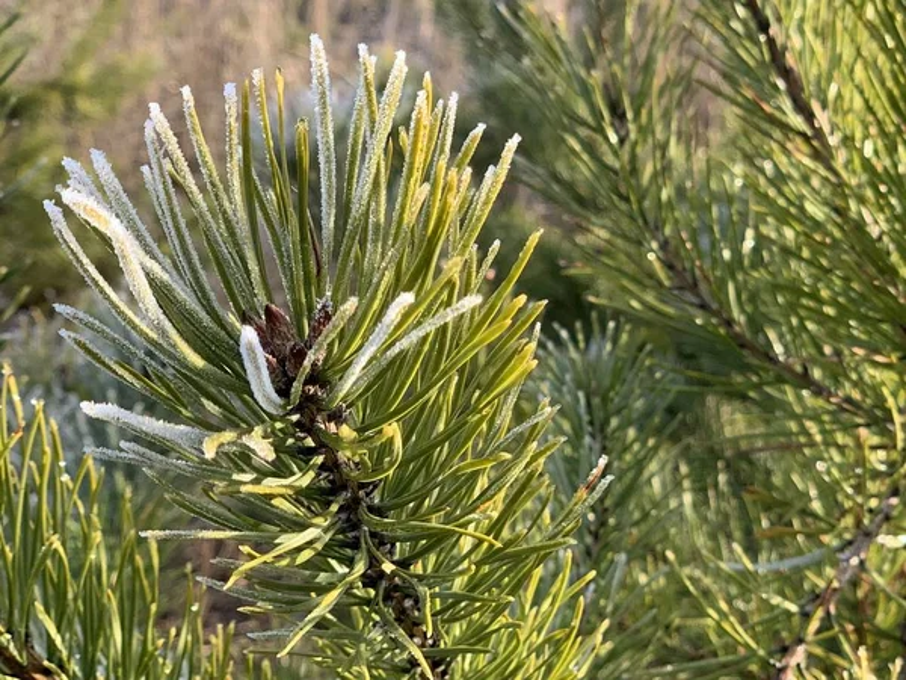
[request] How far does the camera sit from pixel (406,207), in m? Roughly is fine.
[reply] ~0.25 m
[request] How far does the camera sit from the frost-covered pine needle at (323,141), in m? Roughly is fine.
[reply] ~0.24 m
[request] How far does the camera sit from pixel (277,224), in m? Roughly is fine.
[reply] ~0.26 m
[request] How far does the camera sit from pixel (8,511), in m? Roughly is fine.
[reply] ~0.34 m
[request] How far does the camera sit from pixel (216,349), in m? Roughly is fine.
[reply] ~0.26 m
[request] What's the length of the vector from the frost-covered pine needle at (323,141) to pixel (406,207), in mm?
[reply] ~20 mm
